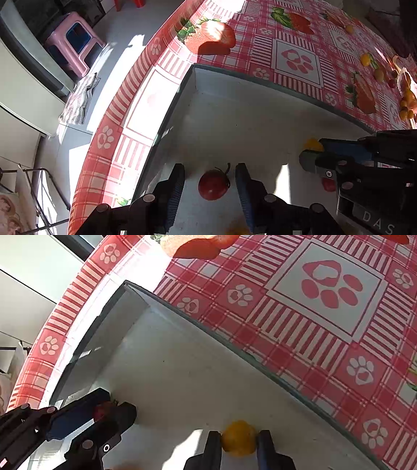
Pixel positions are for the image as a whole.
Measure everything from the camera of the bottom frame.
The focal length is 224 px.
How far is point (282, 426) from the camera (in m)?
0.13
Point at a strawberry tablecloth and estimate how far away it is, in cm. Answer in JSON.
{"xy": [327, 287], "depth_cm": 14.0}
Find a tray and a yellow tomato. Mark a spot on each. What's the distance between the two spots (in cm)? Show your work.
Tray: at (185, 367), depth: about 14.5 cm
Yellow tomato: at (238, 438), depth: about 11.4 cm
Difference across the image: about 5.2 cm
Depth difference = 14.5 - 11.4 = 3.1 cm
Straight-line distance = sqrt(difference across the image^2 + depth difference^2) = sqrt(5.2^2 + 3.1^2) = 6.1 cm
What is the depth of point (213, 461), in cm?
9.3
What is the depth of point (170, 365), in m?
0.15
